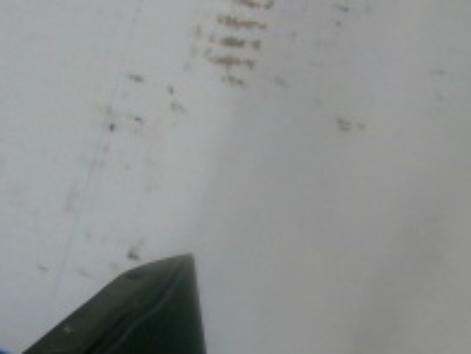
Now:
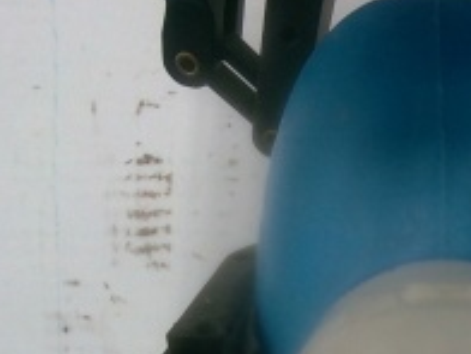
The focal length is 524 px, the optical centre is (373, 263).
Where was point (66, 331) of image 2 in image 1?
[111, 129]
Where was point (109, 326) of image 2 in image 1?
[160, 135]
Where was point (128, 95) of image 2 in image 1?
out of view
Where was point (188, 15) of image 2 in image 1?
moved
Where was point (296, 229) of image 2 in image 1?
moved
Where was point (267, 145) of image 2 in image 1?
moved
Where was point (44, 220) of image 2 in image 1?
[125, 3]
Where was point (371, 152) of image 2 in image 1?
out of view
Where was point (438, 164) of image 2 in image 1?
out of view
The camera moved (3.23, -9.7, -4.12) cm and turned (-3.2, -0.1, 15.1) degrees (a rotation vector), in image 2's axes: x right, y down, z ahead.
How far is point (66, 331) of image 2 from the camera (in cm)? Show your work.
Match in image 1: (111, 129)
Lens distortion: small
With the camera's turn undone = (111, 129) rotated by (3.2, 0.1, -15.1) degrees = (79, 172)
Disparity in y = 172 - 331 = -159 px
Pixels from centre = 172 - 263 = -91 px
Depth = (focal length · move down - pixels from centre · move ahead) / disparity = (524 · (-9.7) - (-91) · (-4.12)) / (-159) = (-5082.8 - 374.92) / (-159) = -5457.72 / (-159) = 34.3 cm
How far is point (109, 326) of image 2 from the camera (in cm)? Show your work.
Match in image 1: (160, 135)
Lens distortion: small
With the camera's turn undone = (160, 135) rotated by (3.2, 0.1, -15.1) degrees = (128, 165)
Disparity in y = 165 - 326 = -161 px
Pixels from centre = 165 - 263 = -98 px
Depth = (focal length · move down - pixels from centre · move ahead) / disparity = (524 · (-9.7) - (-98) · (-4.12)) / (-161) = (-5082.8 - 403.76) / (-161) = -5486.56 / (-161) = 34.1 cm
